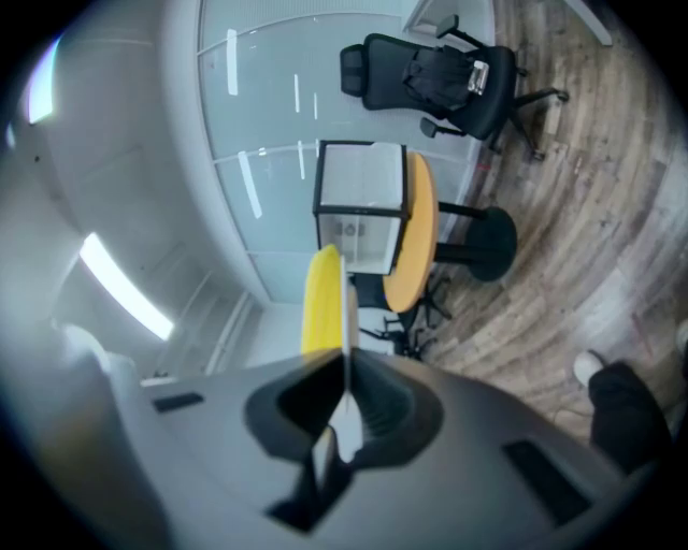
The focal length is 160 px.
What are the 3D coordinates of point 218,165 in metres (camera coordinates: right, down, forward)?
(-1.240, -1.027, 1.166)

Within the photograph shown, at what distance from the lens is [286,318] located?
2.555 metres

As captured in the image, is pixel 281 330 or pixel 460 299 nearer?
pixel 460 299

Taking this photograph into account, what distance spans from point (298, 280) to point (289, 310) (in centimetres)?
76.0

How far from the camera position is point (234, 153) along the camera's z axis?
3.581 feet

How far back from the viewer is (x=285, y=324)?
2.482 meters

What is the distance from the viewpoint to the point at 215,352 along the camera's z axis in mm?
1617

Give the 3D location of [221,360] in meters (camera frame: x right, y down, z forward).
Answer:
(-1.698, 1.217, 1.729)

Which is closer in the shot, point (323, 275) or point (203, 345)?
point (323, 275)

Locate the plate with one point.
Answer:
(350, 312)

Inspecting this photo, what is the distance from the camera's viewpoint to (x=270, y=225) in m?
1.618

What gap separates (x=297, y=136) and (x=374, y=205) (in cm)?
96.6

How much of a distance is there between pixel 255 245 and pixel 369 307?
1605mm

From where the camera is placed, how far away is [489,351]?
2.836 feet

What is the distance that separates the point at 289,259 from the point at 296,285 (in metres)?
0.487

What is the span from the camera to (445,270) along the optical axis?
159.6 cm

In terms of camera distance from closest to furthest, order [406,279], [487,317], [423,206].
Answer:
[423,206] < [406,279] < [487,317]

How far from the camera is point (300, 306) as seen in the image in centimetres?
266.6

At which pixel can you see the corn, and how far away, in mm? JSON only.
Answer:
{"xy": [323, 300], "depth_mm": 138}
